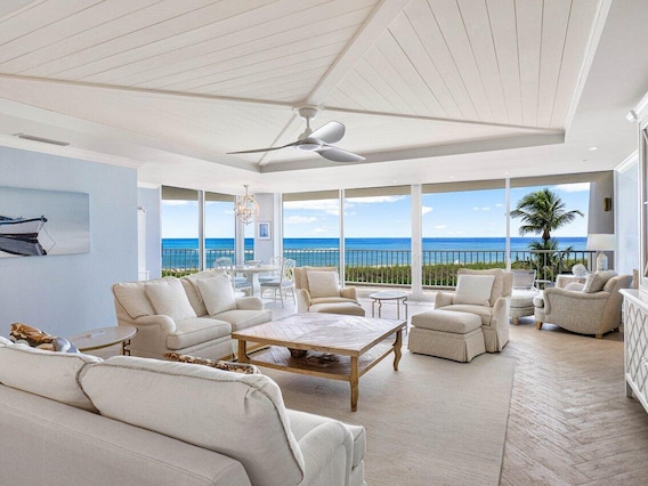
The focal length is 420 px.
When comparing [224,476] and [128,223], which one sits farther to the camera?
[128,223]

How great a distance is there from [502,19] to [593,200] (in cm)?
607

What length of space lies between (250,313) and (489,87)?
330 cm

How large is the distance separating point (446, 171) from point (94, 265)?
5168mm

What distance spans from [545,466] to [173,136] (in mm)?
4551

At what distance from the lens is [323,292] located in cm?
571

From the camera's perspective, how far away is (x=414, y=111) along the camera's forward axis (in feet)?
12.8

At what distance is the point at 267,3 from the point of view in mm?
2077

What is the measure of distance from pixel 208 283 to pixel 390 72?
10.2 ft

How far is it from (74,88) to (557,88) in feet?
12.2

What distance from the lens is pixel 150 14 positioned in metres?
2.16

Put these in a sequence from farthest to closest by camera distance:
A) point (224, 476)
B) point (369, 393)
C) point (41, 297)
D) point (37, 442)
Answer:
point (41, 297), point (369, 393), point (37, 442), point (224, 476)

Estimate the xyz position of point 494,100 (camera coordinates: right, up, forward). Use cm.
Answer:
(148, 123, 356)

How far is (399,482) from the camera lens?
215 cm

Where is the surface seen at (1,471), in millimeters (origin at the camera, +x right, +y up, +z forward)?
(-1112, -791, 1478)

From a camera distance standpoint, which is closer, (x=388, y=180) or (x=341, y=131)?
(x=341, y=131)

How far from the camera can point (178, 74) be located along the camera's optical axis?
2.98m

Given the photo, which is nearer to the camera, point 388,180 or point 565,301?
point 565,301

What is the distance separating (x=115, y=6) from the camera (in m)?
2.07

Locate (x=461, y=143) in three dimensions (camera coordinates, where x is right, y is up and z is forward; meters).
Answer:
(1.71, 1.24, 5.11)

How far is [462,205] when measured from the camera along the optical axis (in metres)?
10.0

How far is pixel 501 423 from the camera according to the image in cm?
279

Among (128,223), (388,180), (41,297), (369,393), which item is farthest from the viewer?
(388,180)
